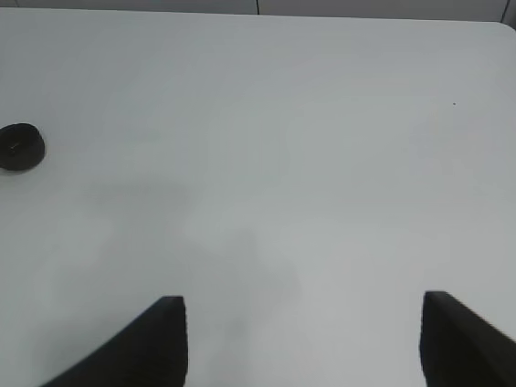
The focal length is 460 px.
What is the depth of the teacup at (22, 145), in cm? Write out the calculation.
Physical size ≈ 4.8 cm
Edges: (22, 123), (22, 172)
Apparent size = 172 − 123 = 49 px
Distance = focal length × physical size ÷ apparent size = 460 × 4.8 ÷ 49 = 45.1 cm
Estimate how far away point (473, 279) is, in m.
0.38
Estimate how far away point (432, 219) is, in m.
0.42
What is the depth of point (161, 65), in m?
0.54
